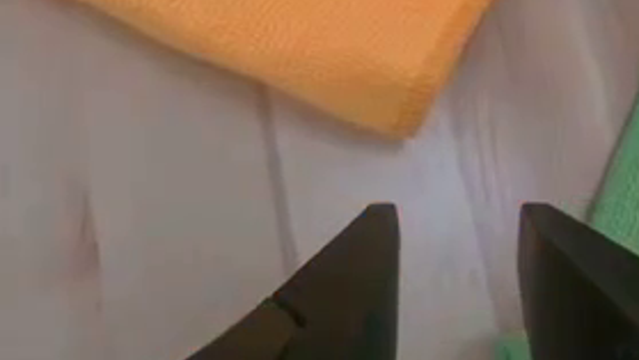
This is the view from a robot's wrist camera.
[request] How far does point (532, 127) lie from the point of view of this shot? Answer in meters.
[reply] 0.183 meters
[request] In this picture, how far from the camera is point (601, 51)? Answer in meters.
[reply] 0.187 meters
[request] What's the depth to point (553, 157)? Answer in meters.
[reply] 0.181 meters
